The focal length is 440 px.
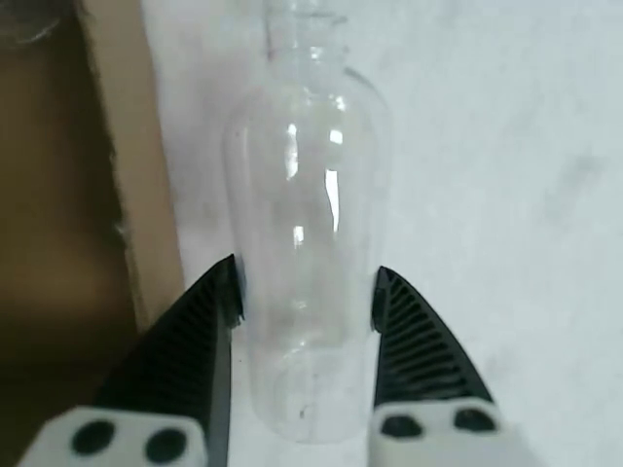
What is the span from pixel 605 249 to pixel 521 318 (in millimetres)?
41

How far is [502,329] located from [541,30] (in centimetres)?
11.1

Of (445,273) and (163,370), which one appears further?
(445,273)

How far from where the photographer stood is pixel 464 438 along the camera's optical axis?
7.5cm

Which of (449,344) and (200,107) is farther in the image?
(200,107)

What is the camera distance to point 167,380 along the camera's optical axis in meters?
0.089

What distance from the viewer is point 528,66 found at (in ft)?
0.484

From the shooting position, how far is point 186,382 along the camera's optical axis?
8.9 centimetres

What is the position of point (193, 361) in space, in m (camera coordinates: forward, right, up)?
(0.095, -0.027, -0.028)

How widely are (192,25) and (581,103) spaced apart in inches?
5.20

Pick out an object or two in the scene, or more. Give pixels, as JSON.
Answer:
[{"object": "clear plastic bottle", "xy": [307, 175]}]

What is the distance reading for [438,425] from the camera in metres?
0.078

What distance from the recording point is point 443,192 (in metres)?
0.160

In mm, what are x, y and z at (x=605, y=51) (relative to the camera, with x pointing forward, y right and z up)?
(147, 96, 62)

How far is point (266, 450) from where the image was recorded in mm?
193

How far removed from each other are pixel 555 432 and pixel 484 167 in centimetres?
13.0

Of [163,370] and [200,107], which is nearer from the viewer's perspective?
[163,370]

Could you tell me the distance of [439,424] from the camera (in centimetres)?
7.8
